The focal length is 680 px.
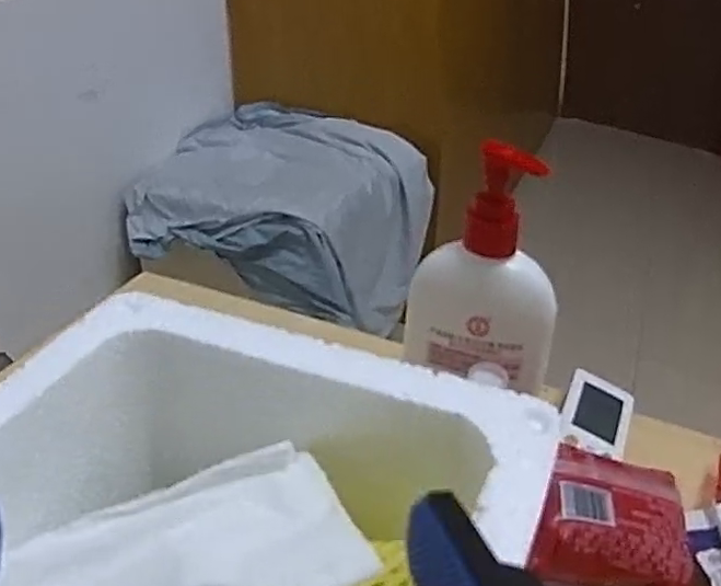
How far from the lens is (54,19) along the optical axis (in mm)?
1123

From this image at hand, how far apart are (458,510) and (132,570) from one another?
0.111m

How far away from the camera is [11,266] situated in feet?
3.855

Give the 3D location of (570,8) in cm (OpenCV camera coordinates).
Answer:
(127.3, -159.7, 348.2)

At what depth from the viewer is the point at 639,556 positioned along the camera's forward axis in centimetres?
29.4

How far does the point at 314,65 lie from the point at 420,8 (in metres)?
0.326

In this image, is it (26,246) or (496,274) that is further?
(26,246)

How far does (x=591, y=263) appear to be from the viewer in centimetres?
227.1

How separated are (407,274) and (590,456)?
1.279m

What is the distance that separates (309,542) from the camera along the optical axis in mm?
175

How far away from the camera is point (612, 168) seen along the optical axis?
10.237 ft

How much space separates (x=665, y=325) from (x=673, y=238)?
2.299ft

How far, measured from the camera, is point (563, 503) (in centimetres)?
29.7

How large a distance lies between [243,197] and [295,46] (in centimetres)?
50.0

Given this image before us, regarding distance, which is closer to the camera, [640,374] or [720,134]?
[640,374]

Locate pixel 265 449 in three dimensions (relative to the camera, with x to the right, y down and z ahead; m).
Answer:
(-0.030, 0.051, 0.215)

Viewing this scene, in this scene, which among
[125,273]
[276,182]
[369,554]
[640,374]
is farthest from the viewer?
[640,374]

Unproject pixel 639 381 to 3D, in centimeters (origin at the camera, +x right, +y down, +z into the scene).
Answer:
(77.5, 22.7, 171.9)

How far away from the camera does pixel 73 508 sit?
0.732 ft

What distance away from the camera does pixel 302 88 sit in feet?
5.466

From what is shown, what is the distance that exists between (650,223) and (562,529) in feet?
8.504

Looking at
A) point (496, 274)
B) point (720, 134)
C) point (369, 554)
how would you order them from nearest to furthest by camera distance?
point (369, 554) < point (496, 274) < point (720, 134)

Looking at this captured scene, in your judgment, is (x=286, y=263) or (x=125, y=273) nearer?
(x=286, y=263)
